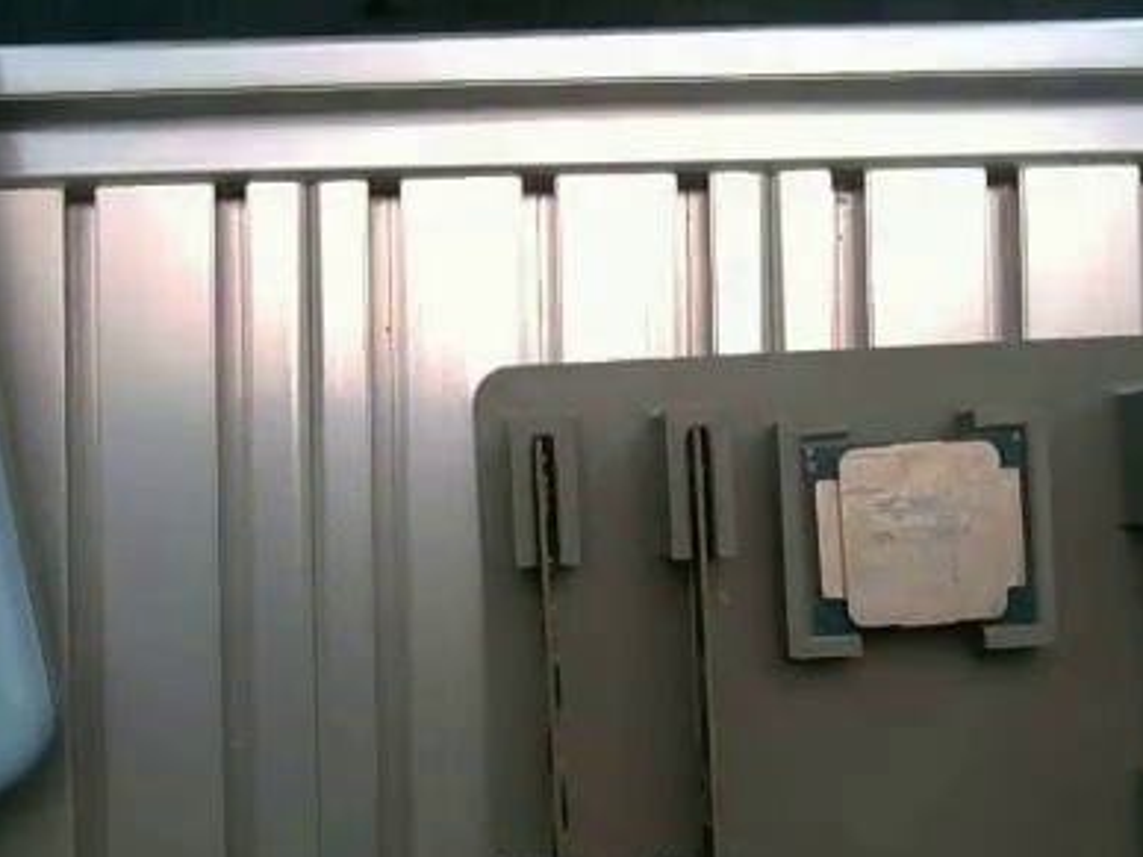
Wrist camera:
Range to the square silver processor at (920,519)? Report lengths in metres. approx. 0.275 metres
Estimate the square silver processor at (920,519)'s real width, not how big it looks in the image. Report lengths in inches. approx. 1.9 inches
